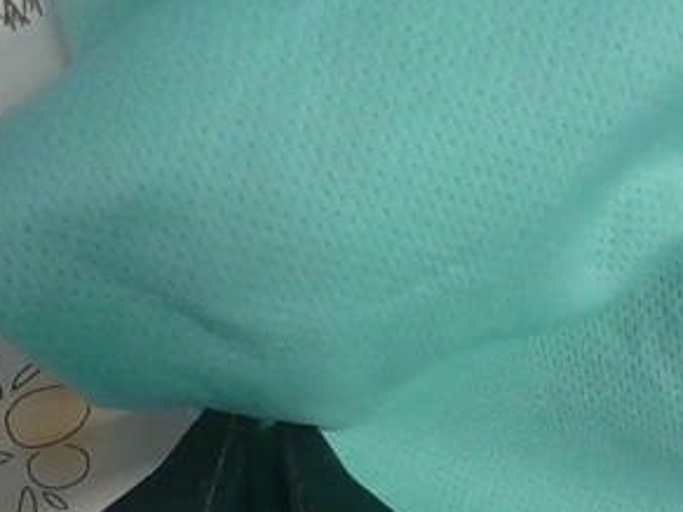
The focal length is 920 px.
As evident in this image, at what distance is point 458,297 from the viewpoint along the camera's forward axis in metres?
0.113

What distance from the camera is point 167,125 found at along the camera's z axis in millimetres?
98

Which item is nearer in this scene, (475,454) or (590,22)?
(590,22)

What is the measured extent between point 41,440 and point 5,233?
0.169 feet

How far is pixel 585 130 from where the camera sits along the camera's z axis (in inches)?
4.05

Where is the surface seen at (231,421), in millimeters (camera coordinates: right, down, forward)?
(-15, 23, 125)

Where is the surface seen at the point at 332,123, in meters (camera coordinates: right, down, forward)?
(-0.001, -0.014, 0.099)

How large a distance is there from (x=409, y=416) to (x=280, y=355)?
0.037 m

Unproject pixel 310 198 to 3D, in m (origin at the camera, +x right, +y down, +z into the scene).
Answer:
(-0.003, -0.006, 0.100)

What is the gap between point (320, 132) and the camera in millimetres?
99

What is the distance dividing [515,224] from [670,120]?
22 mm

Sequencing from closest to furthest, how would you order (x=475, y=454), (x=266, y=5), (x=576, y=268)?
(x=266, y=5) → (x=576, y=268) → (x=475, y=454)

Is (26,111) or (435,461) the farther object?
(435,461)

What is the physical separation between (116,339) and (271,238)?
0.89 inches

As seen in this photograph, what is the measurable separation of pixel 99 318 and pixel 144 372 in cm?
1.1

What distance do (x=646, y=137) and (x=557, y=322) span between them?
31mm

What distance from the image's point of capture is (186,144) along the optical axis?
0.098 metres

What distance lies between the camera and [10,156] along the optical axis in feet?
0.323

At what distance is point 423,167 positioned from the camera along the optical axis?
0.332 ft

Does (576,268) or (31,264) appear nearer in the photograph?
(31,264)

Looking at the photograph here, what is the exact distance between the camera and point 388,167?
10.1 centimetres

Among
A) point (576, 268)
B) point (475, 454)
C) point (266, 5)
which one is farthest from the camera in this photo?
point (475, 454)

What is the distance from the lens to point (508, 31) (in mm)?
99
